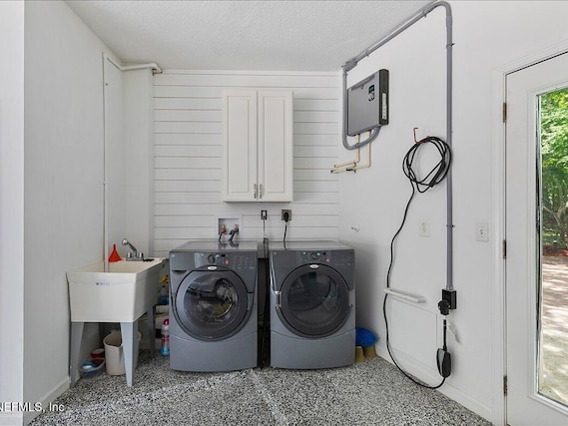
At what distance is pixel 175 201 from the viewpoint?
2.97 meters

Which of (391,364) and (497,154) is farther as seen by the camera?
(391,364)

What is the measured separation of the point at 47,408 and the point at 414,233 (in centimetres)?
267

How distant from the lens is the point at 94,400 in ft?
6.17

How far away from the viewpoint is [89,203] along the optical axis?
2.25 m

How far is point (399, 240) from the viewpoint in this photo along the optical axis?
2335mm

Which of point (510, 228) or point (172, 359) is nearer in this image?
point (510, 228)

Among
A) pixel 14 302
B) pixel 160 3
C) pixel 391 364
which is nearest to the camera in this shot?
pixel 14 302

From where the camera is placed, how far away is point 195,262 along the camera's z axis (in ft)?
7.15

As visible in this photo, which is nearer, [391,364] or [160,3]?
[160,3]

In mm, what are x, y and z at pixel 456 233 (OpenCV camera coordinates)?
(1081, 132, 1900)

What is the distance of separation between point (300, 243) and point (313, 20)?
176cm

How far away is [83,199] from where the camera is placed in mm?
2177

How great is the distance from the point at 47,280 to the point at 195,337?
103cm

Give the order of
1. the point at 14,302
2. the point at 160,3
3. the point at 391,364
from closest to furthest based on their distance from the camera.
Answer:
the point at 14,302, the point at 160,3, the point at 391,364

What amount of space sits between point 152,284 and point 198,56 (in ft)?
6.83

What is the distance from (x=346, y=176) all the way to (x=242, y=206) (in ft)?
3.62

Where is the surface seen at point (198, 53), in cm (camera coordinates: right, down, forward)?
(-78, -145, 266)

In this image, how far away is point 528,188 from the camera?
158 cm

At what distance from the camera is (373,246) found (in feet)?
8.58

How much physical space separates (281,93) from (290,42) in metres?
0.43

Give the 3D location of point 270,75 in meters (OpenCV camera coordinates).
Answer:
(-0.15, -1.42, 3.05)

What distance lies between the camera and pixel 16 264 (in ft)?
5.37
